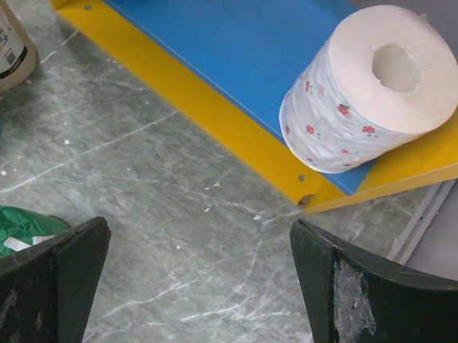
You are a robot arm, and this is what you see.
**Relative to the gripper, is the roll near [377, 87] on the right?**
yes

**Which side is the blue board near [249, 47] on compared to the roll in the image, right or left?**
left

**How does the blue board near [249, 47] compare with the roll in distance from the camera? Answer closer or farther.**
farther

